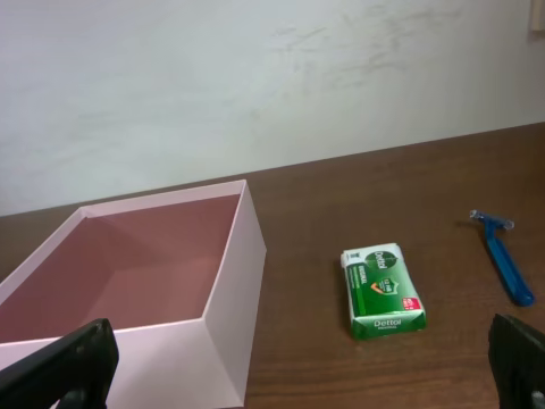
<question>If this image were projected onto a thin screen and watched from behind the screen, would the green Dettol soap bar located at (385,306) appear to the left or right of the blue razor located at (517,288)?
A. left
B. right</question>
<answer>B</answer>
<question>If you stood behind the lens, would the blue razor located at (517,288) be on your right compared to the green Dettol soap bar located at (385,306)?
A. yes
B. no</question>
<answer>A</answer>
